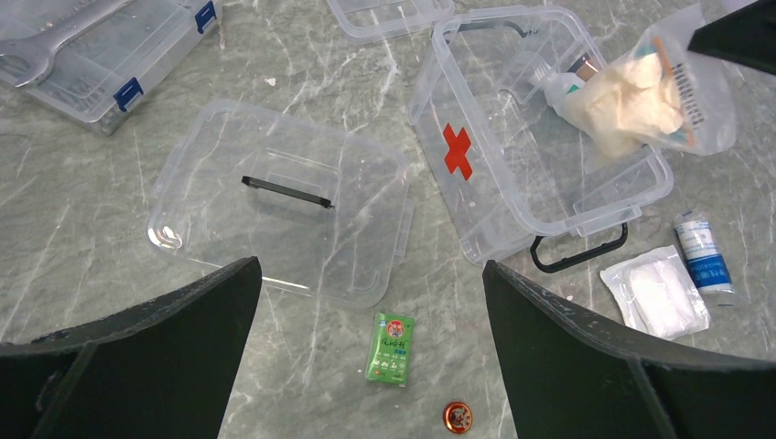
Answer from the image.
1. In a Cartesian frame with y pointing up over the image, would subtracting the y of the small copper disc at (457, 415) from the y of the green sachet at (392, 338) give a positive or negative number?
positive
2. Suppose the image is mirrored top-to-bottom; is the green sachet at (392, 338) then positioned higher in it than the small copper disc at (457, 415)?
no
